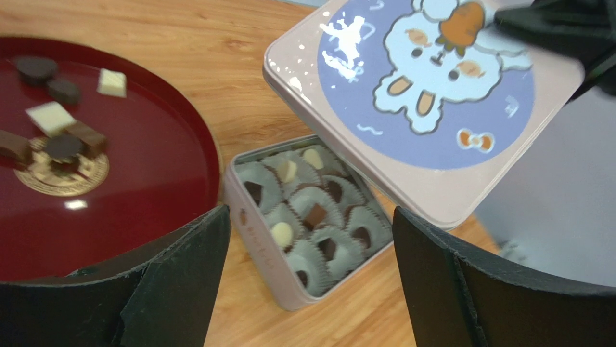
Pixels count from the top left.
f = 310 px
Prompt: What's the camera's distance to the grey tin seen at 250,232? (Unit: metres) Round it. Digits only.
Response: 0.35

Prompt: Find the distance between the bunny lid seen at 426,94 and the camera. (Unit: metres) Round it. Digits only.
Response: 0.21

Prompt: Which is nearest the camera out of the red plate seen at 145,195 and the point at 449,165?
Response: point at 449,165

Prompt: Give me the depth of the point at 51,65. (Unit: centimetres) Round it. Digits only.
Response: 33

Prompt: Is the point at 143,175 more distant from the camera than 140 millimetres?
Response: Yes.

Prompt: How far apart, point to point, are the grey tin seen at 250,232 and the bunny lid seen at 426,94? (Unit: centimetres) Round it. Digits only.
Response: 23

